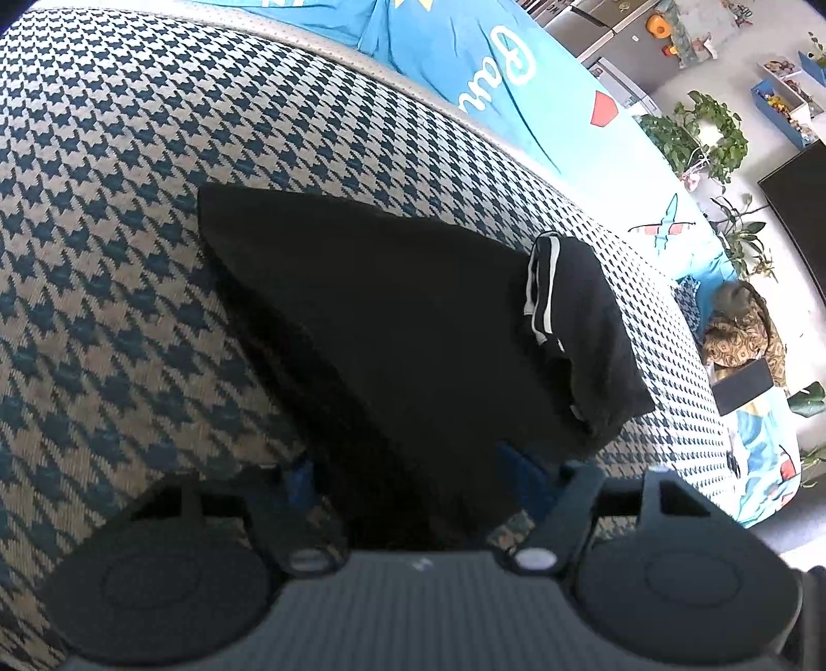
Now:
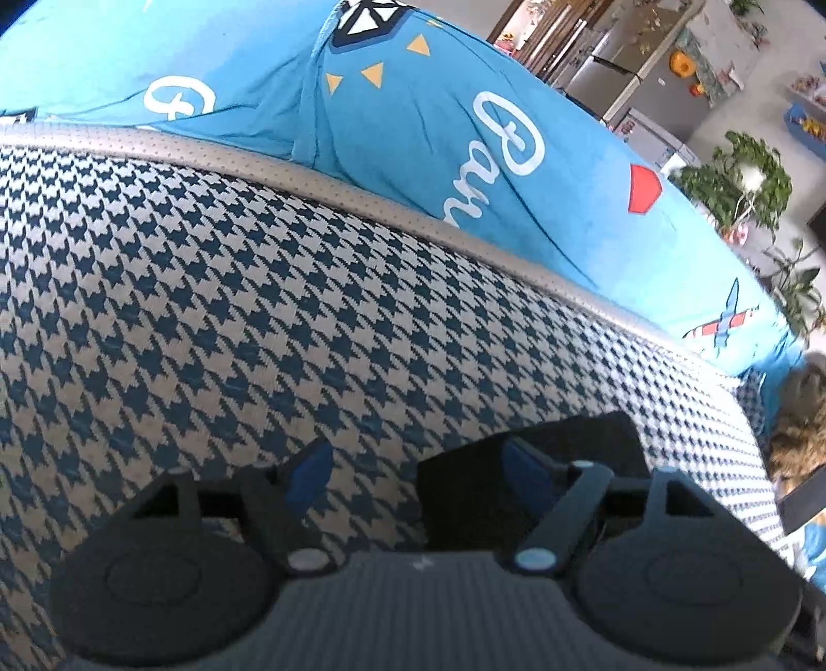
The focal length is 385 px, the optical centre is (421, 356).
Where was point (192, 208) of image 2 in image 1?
[296, 65]
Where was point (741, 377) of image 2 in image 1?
[679, 282]
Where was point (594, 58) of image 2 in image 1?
[572, 8]
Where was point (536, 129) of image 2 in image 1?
[531, 56]
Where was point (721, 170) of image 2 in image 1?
[680, 123]
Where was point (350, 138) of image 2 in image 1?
[403, 41]
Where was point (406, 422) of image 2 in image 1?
[454, 207]
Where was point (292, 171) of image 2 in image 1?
[359, 56]
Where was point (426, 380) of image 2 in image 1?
[462, 189]
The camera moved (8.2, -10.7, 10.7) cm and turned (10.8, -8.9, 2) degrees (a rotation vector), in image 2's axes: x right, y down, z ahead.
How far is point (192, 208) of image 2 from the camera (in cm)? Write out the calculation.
Match in image 1: (296, 65)
Lens distortion: too large to triangulate
Depth ≈ 22.1 cm
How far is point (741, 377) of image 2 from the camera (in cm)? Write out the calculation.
Match in image 1: (679, 282)
Lens distortion: too large to triangulate
Depth ≈ 57.7 cm
